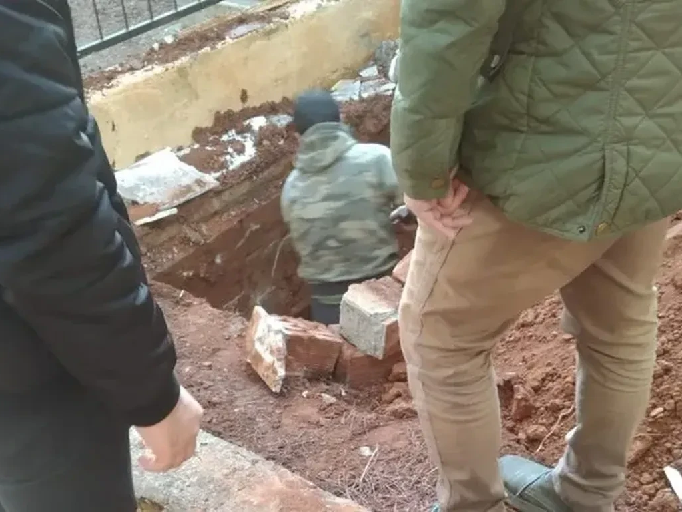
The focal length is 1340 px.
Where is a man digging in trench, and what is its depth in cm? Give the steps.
Location: (339, 205)
Opposite edges: (325, 91), (337, 322)
Apparent size = sqrt((337 - 325)^2 + (322 - 91)^2) = 231 px
Physical size: about 82.8 cm
Depth = focal length * physical size / apparent size = 1340 * 82.8 / 231 = 480.3 cm
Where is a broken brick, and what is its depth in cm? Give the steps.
Location: (289, 348)
Opposite edges: (245, 340), (338, 356)
Apparent size = sqrt((338 - 245)^2 + (356 - 340)^2) = 94 px
Physical size: about 31.4 cm
Depth = focal length * physical size / apparent size = 1340 * 31.4 / 94 = 447.6 cm
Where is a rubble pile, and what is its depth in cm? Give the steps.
Location: (333, 344)
Opposite edges: (247, 357), (398, 328)
Apparent size = sqrt((398 - 247)^2 + (357 - 328)^2) = 154 px
Physical size: about 51.5 cm
Depth = focal length * physical size / apparent size = 1340 * 51.5 / 154 = 448.1 cm
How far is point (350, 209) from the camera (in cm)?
476.4
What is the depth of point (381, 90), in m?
5.967
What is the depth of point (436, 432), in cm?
330.7
